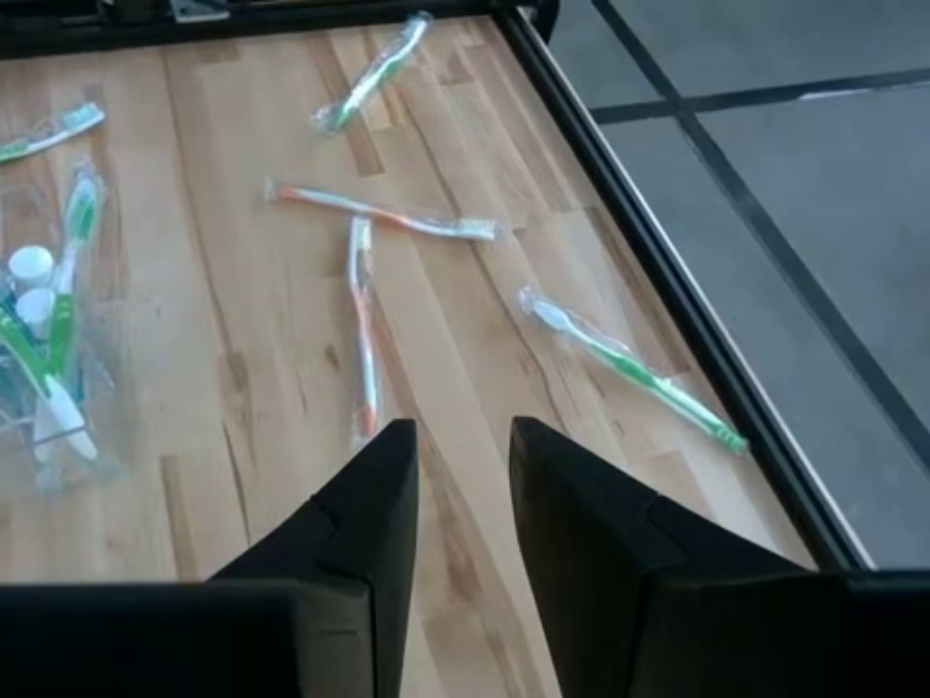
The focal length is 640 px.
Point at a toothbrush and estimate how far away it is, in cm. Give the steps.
Position in the image: (615, 355)
Edge pixels: (520, 291), (746, 445)
Size in the image = √((746 − 520)² + (445 − 291)²) = 273 px
True size ≈ 20.1 cm
Distance from the camera = focal length × true size ÷ size in the image = 640 × 20.1 ÷ 273 = 47.1 cm
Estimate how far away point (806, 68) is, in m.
2.18
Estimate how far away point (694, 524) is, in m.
0.07
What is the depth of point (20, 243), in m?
0.47
